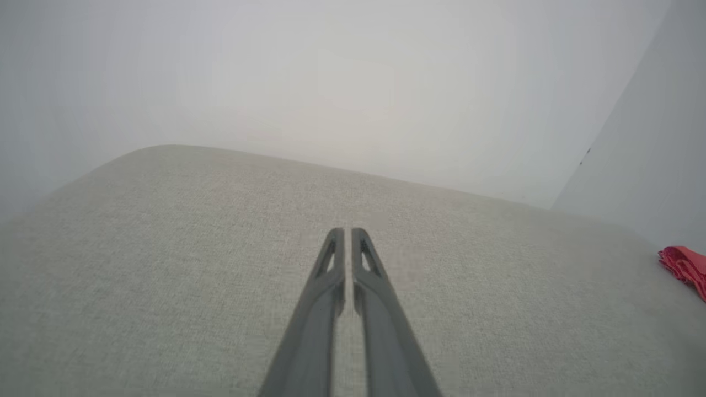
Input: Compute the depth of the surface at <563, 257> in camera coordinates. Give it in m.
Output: About 0.364 m from the camera.
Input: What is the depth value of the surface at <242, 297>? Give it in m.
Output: 0.229 m.
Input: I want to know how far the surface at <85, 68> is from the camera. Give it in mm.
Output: Roughly 564 mm.
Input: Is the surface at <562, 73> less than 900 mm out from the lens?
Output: yes
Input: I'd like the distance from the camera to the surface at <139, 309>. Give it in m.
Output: The camera is 0.204 m from the surface at <139, 309>.
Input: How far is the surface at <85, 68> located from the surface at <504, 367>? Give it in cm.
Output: Roughly 89.9 cm.
